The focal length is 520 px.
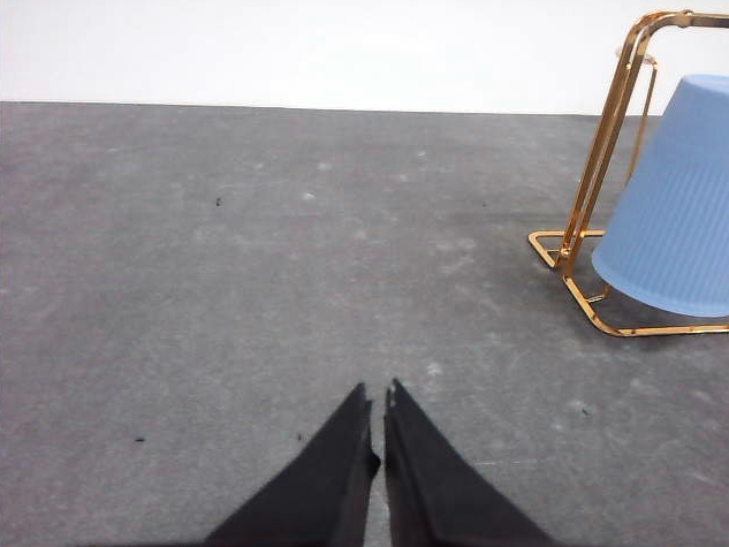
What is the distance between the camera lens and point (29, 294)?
1.097ft

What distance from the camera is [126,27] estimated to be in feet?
2.074

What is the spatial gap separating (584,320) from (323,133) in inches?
15.47

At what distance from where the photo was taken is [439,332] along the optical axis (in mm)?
320

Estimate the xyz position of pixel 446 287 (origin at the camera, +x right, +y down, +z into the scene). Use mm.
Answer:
(57, 10, 361)

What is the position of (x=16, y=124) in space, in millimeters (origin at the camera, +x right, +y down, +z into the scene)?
(-384, -165, 590)

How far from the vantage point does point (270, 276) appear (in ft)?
1.190

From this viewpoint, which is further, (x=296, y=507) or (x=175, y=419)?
(x=175, y=419)

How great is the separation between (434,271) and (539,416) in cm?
13.9

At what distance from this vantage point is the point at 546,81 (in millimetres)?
701

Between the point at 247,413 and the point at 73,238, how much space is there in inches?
8.88

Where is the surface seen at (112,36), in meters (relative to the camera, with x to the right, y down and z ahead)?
(-0.301, -0.284, 0.636)

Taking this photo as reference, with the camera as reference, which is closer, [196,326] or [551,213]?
[196,326]

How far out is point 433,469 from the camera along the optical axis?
0.085 metres

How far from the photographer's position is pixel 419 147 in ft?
1.952

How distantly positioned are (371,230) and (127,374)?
8.43 inches

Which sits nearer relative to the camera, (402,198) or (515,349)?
(515,349)

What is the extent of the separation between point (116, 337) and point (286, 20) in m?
0.484

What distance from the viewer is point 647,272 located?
0.277 metres

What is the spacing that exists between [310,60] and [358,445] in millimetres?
652

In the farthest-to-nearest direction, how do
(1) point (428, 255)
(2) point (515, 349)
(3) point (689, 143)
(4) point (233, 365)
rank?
(1) point (428, 255) > (2) point (515, 349) > (4) point (233, 365) > (3) point (689, 143)

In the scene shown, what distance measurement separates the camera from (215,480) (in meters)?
0.229

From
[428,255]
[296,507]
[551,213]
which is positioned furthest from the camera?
[551,213]
